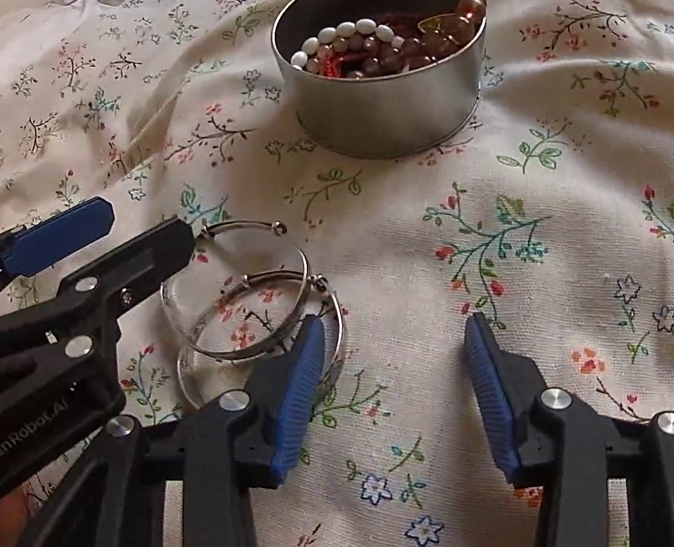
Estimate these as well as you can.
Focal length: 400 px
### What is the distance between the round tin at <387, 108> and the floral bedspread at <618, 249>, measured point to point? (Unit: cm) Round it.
It's about 10 centimeters.

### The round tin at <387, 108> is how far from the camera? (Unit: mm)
147 millimeters.

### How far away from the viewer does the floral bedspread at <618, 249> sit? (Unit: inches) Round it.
It's roughly 4 inches from the lens.

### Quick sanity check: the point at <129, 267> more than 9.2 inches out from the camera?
No.

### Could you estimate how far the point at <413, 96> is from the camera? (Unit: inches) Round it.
Depth: 6 inches.

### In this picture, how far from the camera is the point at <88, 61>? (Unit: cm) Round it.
33 centimeters, roughly.

